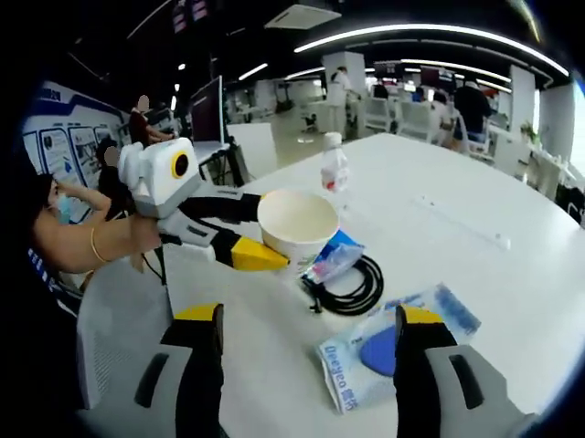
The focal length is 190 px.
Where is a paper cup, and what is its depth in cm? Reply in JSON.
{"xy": [297, 221], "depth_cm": 18.0}
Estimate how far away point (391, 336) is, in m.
0.196
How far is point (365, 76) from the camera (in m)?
4.100
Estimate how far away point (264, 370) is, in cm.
19.4
